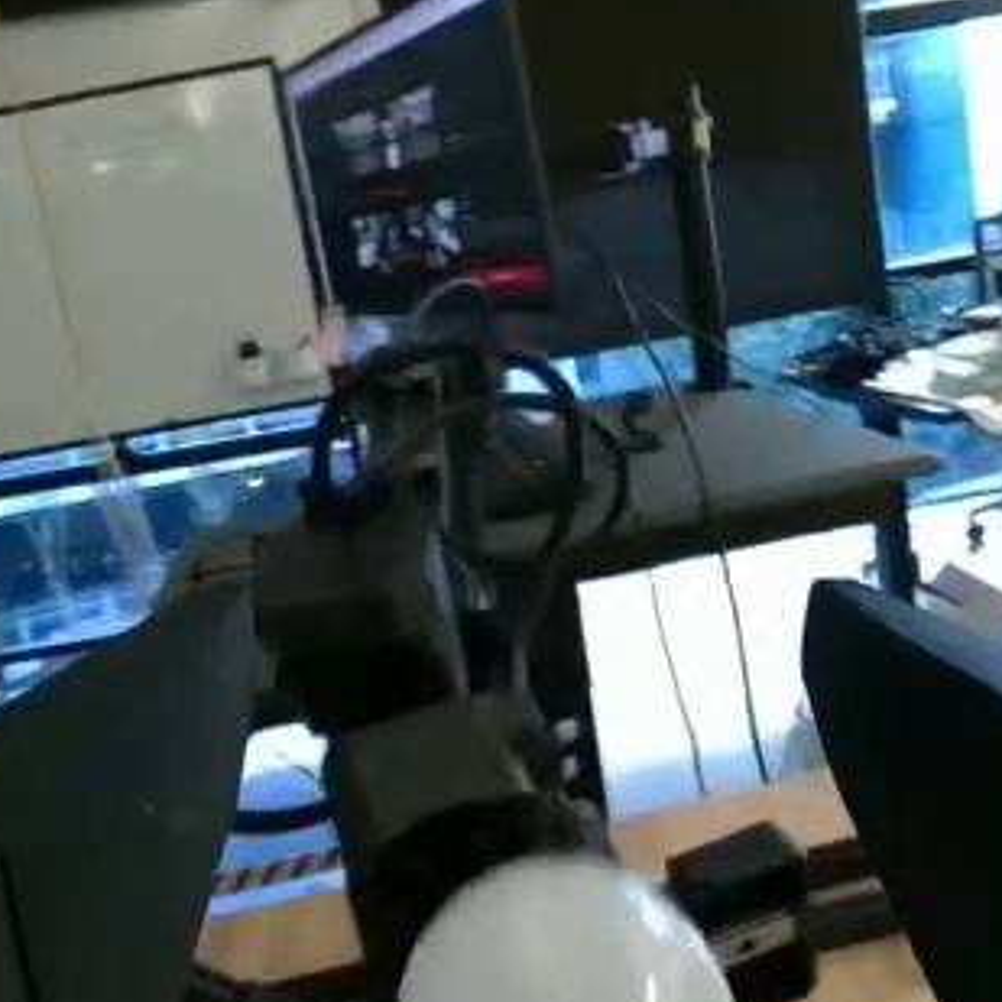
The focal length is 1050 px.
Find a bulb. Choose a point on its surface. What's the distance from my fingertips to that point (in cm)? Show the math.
Where the fingertips would meet: pixel (540, 623), depth ≈ 10.9 cm
Bulb: pixel (559, 945), depth ≈ 17.1 cm
Ahead = object depth − fingertip depth = 17.1 − 10.9 = 6.2 cm
Right of the fingertips ≈ 0.9 cm
Down from the fingertips ≈ 6.4 cm
Straight-line distance = √(ahead² + right² + down²) = √(6.2² + 0.9² + 6.4²) = 9.0 cm
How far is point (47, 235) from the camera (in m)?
2.697
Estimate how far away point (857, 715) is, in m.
0.093
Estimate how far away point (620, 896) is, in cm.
17.9
